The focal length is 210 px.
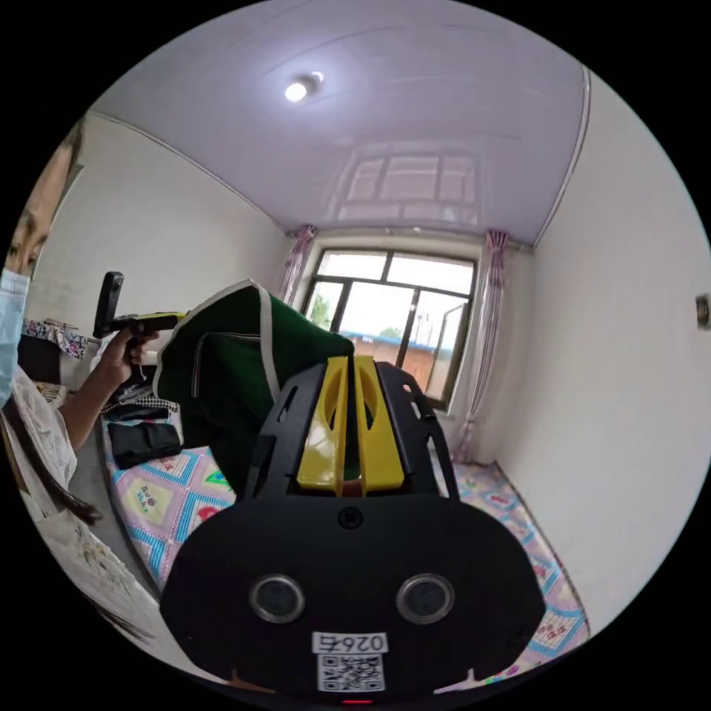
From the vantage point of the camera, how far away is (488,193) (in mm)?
1358

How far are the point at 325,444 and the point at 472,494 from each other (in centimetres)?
188.2

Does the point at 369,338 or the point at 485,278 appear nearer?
the point at 485,278

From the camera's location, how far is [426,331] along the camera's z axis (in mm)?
2603

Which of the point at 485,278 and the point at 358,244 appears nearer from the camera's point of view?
the point at 485,278

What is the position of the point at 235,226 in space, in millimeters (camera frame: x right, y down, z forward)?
(-1838, -2065, 2531)

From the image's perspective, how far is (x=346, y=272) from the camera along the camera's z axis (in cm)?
319.2

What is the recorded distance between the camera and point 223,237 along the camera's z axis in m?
2.43

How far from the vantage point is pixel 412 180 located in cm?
160.6

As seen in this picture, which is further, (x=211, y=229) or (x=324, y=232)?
(x=324, y=232)

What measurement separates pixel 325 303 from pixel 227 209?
2.20 metres

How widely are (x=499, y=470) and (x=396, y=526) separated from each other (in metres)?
2.61

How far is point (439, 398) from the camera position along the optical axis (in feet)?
8.03

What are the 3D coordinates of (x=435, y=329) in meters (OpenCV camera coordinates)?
(1.039, -0.399, 2.546)

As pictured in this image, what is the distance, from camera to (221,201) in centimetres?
218.4

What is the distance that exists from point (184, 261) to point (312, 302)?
2.10 metres

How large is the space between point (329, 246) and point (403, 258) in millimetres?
1323

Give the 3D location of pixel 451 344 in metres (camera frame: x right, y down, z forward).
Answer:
(1.202, -0.203, 2.437)

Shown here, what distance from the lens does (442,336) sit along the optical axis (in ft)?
8.19

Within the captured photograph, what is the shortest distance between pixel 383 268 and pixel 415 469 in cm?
319.6

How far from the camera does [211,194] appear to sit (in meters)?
2.00
